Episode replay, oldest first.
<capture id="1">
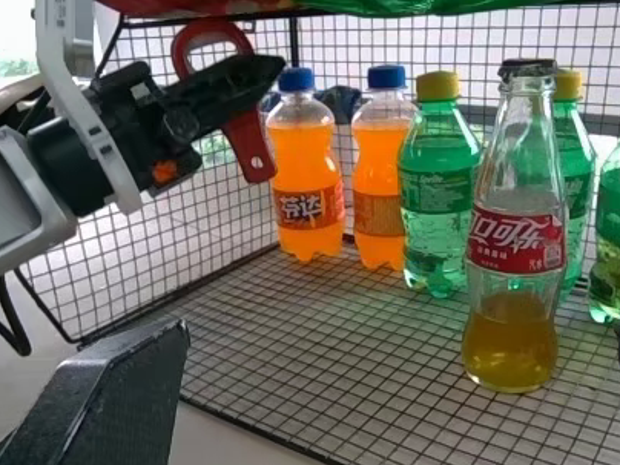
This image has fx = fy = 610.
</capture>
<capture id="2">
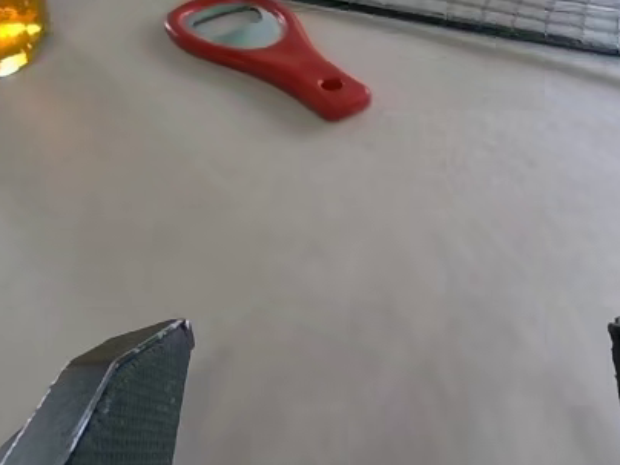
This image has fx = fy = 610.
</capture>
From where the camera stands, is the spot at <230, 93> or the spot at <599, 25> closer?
Between the spot at <599, 25> and the spot at <230, 93>, the nearer to the camera turns out to be the spot at <230, 93>.
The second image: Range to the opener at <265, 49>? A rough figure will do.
The opener at <265, 49> has a depth from the camera of 8 inches.
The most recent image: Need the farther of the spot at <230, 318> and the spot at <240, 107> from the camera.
Between the spot at <230, 318> and the spot at <240, 107>, the more distant from the lens is the spot at <240, 107>.
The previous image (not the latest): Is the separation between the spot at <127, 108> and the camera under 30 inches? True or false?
True
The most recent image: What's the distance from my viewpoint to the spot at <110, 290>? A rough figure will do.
Judging by eye, the spot at <110, 290> is 6 inches from the camera.
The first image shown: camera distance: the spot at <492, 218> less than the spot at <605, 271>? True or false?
True
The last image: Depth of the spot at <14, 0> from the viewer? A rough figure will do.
The camera's distance to the spot at <14, 0> comes out to 8 inches.
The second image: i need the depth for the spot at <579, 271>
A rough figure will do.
Seen from the camera, the spot at <579, 271> lies at a depth of 6 inches.
